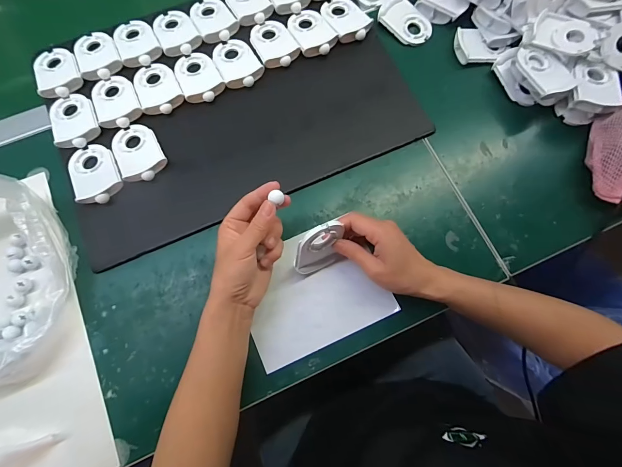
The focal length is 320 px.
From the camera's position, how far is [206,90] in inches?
17.78

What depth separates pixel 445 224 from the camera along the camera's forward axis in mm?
414

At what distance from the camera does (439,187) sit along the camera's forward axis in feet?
1.417

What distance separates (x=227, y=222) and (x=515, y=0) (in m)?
0.490

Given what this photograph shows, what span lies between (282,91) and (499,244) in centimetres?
36.4

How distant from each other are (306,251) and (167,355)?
203 mm

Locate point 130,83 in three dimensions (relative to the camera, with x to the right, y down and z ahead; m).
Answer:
(-0.260, -0.216, 0.460)

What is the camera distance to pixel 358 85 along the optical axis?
1.550 feet

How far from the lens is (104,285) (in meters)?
0.394

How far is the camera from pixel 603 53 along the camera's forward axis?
16.76 inches

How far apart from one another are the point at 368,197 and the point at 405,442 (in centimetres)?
27.8

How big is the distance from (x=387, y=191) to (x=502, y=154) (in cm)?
17.2

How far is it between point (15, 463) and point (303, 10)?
67.9 cm

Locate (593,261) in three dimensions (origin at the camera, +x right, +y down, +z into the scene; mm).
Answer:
(792, 78, 896)

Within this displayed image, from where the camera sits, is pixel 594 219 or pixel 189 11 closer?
pixel 594 219

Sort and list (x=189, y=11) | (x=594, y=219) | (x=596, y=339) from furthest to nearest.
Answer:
(x=189, y=11)
(x=594, y=219)
(x=596, y=339)

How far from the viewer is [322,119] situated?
470mm

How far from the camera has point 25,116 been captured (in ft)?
1.600

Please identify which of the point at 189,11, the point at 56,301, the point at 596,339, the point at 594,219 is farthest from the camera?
the point at 189,11

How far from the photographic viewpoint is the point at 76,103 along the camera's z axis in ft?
1.471

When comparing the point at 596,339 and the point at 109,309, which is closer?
the point at 596,339

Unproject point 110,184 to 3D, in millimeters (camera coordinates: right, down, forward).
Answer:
(-258, -63, 411)

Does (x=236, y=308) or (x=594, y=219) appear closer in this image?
(x=236, y=308)
